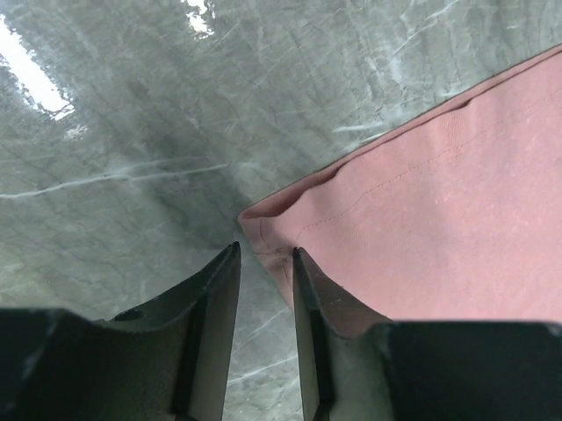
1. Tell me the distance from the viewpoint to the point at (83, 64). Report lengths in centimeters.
I'd say 11 cm.
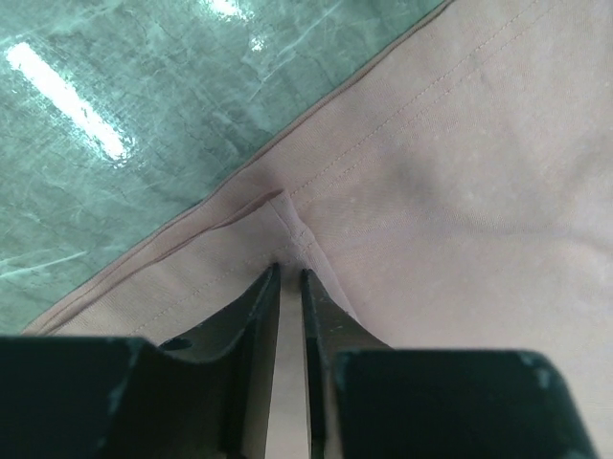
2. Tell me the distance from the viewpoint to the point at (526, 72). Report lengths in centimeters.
I'd say 15 cm.
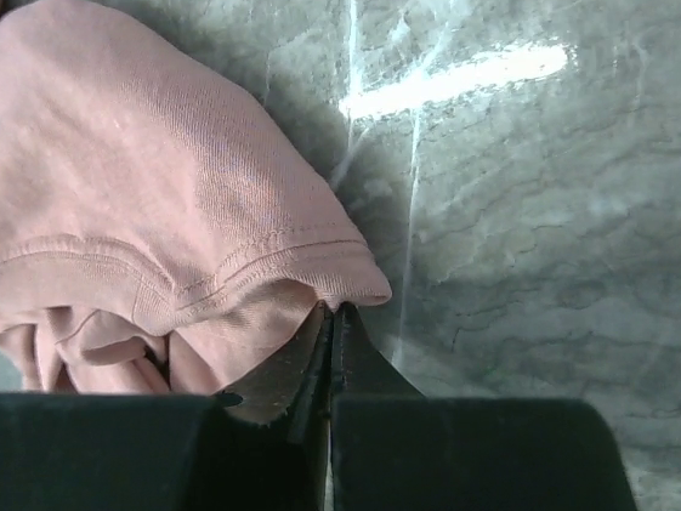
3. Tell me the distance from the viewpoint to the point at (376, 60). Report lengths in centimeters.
I'd say 12 cm.
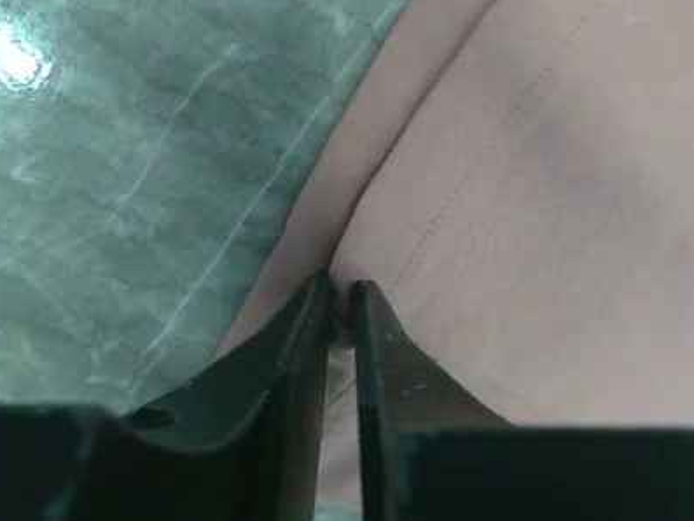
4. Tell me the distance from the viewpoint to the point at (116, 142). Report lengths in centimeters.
I'd say 13 cm.
